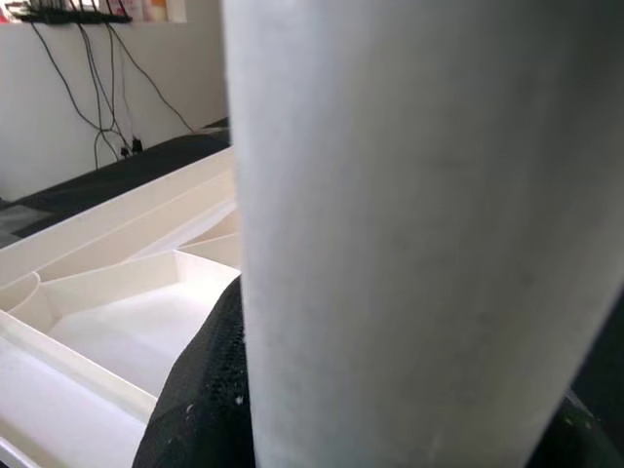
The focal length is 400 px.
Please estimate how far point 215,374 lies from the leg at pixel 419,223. Approx. 0.042 meters
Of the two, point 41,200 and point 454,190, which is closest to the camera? Point 454,190
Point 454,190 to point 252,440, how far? Approx. 0.051 meters
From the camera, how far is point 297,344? Approx. 0.057 meters
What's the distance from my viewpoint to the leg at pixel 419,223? Approx. 0.047 meters
